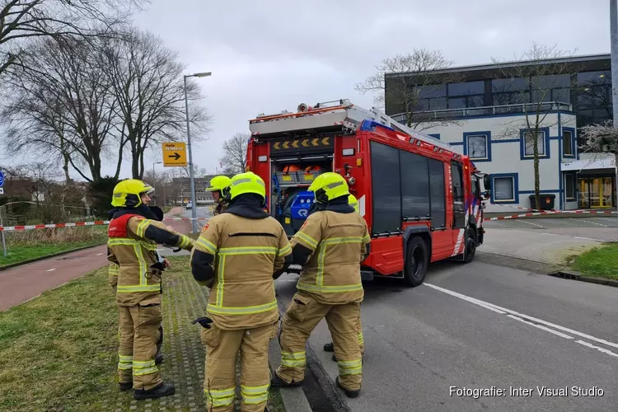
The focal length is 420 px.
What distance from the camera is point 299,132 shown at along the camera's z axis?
688 centimetres

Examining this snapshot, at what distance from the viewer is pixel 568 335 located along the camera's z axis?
5074mm

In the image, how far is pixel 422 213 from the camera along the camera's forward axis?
309 inches

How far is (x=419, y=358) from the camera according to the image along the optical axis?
4.44 m

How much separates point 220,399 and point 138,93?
3487 cm

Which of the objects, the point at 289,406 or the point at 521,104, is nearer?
the point at 289,406

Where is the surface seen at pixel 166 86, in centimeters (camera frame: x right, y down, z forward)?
(-1147, -961, 3416)

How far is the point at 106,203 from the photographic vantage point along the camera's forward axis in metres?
31.9

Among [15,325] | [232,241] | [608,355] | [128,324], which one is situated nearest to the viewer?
[232,241]

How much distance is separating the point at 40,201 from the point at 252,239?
19119mm

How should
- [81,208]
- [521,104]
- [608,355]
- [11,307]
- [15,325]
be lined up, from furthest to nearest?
[521,104] > [81,208] > [11,307] > [15,325] > [608,355]

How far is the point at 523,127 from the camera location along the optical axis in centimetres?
2980

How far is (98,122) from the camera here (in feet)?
106

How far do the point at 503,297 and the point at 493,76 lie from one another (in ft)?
100

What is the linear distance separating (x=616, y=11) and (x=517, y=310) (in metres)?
8.95

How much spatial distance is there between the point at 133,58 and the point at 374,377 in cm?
3465

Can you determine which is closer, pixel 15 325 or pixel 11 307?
pixel 15 325

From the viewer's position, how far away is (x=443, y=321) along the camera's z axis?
225 inches

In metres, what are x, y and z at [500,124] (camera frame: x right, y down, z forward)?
(13.58, -5.75, 30.00)

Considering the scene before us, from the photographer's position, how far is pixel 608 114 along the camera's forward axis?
32.3 meters

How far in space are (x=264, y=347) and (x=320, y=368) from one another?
1.49 metres

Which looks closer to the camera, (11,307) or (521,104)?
(11,307)

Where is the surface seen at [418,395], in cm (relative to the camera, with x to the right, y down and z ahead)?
(93, 162, 361)
